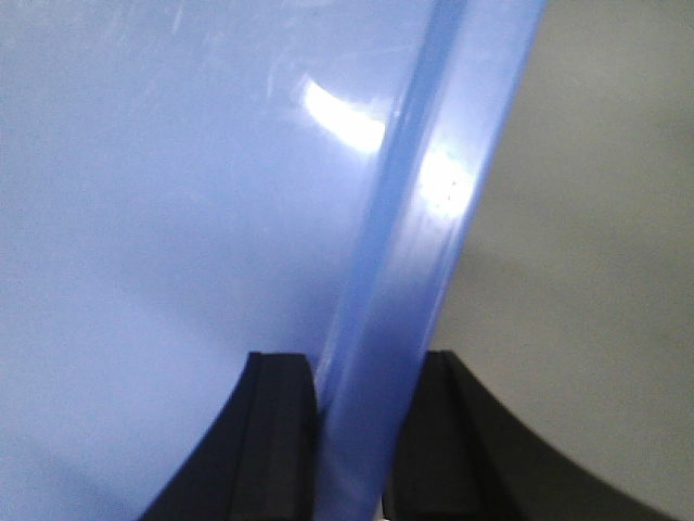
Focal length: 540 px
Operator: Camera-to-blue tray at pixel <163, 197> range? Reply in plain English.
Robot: The camera sees the blue tray at pixel <163, 197> at a depth of 16.0 centimeters.
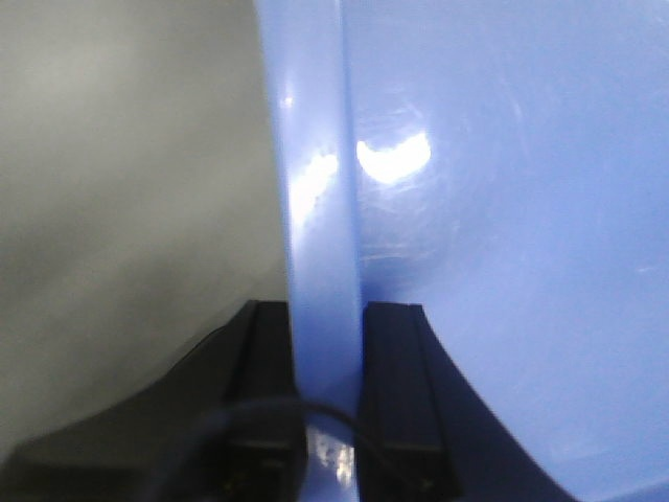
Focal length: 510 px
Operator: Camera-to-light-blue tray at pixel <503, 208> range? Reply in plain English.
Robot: The camera sees the light-blue tray at pixel <503, 208> at a depth of 16.2 centimeters.
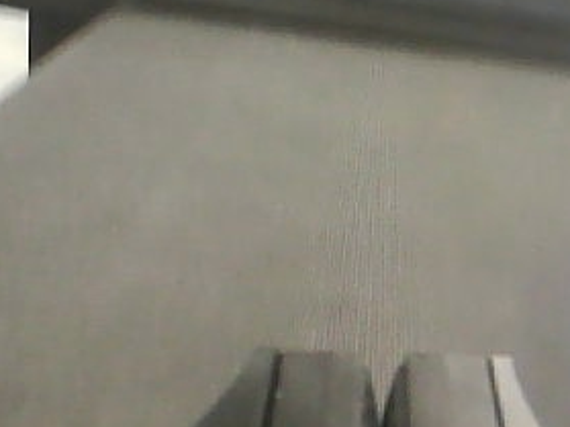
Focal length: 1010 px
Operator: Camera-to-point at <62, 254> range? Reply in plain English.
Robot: The camera sees the point at <62, 254> at a depth of 49.5 centimeters.
